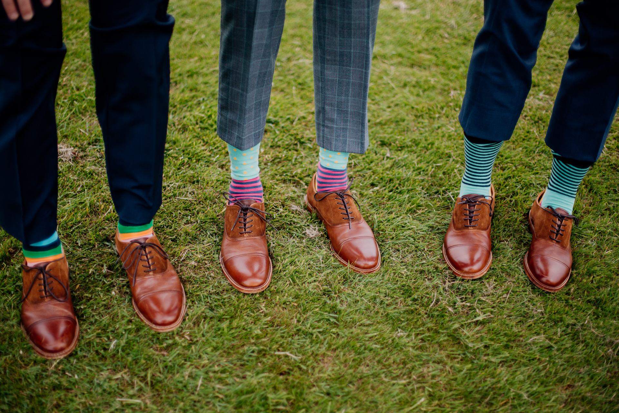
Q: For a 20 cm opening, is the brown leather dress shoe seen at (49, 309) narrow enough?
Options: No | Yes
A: Yes
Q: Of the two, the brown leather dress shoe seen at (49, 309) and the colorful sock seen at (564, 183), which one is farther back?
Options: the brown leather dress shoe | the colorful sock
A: the colorful sock
